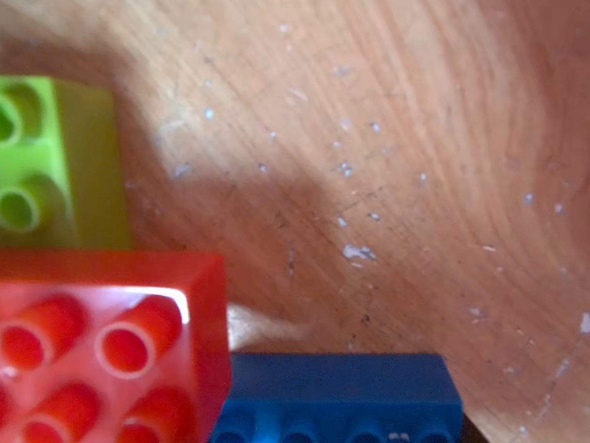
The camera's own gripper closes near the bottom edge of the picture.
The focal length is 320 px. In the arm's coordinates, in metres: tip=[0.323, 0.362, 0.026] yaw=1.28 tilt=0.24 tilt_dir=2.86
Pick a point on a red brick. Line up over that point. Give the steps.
Red brick: at (47, 357)
Where the gripper would land: (336, 429)
Offset right in the image ≈ -0.045 m
Offset up in the image ≈ 0.043 m
Image right, in the arm's axes = (cos(yaw), sin(yaw)) = (cos(1.28), sin(1.28)) = (0.287, 0.958)
Image up, in the arm's axes = (-sin(yaw), cos(yaw)) = (-0.958, 0.287)
Move = offset right × image right + offset up × image up = -0.045 × (0.287, 0.958) + 0.043 × (-0.958, 0.287) = (-0.054, -0.031) m
Goal = tip + move = (0.323, 0.362) + (-0.054, -0.031) = (0.269, 0.331) m
Length of the move = √((-0.054)² + (-0.031)²) = 0.062 m
Lined up before the move (within 0.02 m)? 0.062 ≥ 0.02, so no
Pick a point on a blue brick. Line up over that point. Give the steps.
Blue brick: at (334, 433)
Where the gripper would land: (336, 429)
Offset right in the image ≈ 0.000 m
Offset up in the image ≈ 0.011 m
Image right, in the arm's axes = (cos(yaw), sin(yaw)) = (cos(1.28), sin(1.28)) = (0.287, 0.958)
Image up, in the arm's axes = (-sin(yaw), cos(yaw)) = (-0.958, 0.287)
Move = offset right × image right + offset up × image up = 0.000 × (0.287, 0.958) + 0.011 × (-0.958, 0.287) = (-0.011, 0.003) m
Goal = tip + move = (0.323, 0.362) + (-0.011, 0.003) = (0.312, 0.365) m
Length of the move = √((-0.011)² + 0.003²) = 0.011 m
Lined up before the move (within 0.02 m)? 0.011 < 0.02, so yes
